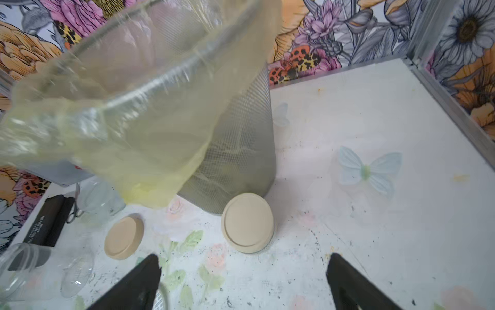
Question: Is the tan lid @ (248, 225) beyond where the jaws end up after a 300 millimeters advance along their pointing direction? Yes or no?
Answer: no

Question: Could you work out how far sideways the hand has to go to line up with the tan lid @ (248, 225)?
Answer: right: 6 millimeters

